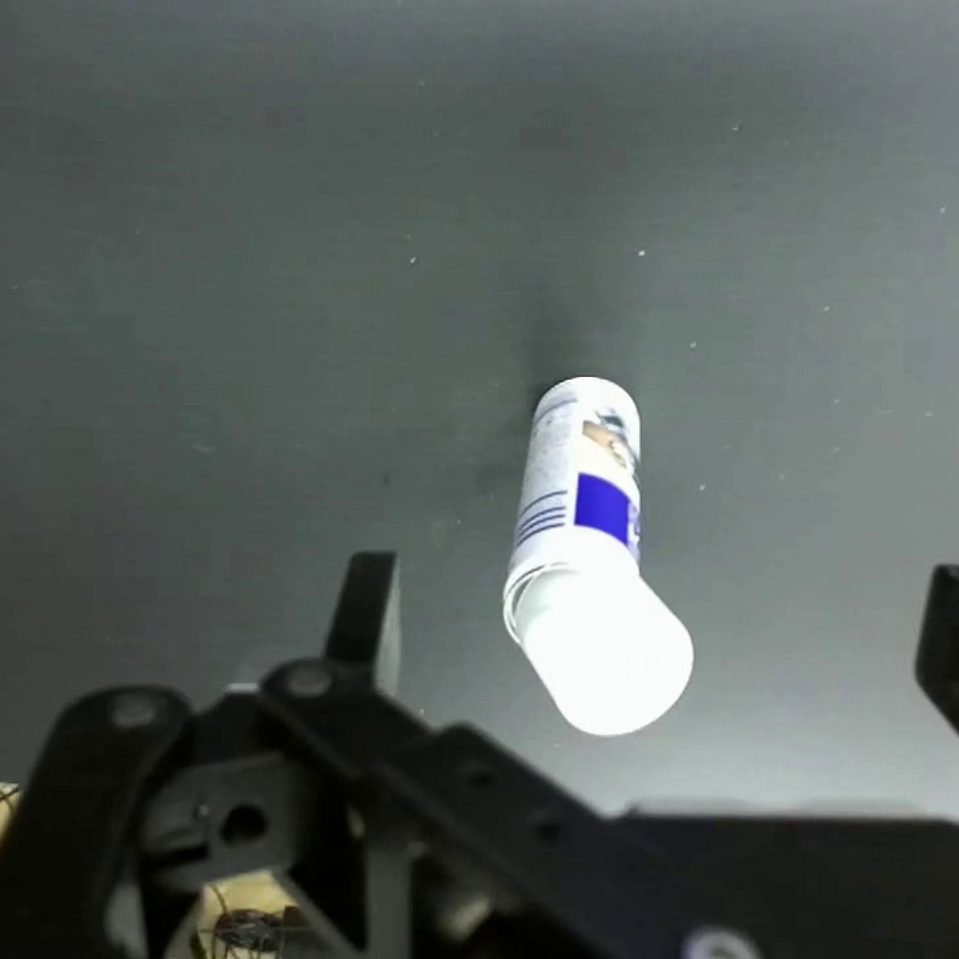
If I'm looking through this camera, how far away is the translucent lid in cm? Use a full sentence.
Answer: From the look of it, the translucent lid is 38.9 centimetres from the camera.
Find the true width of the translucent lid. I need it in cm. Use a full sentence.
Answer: The width of the translucent lid is 6.1 centimetres.
